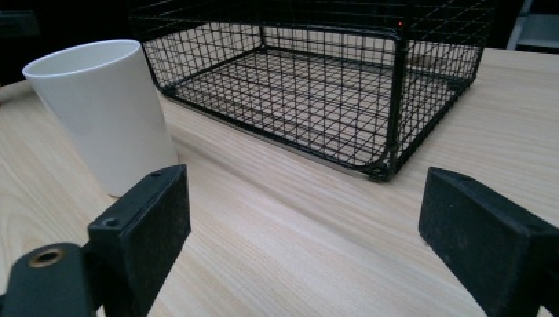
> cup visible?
yep
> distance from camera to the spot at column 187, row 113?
34.5 cm
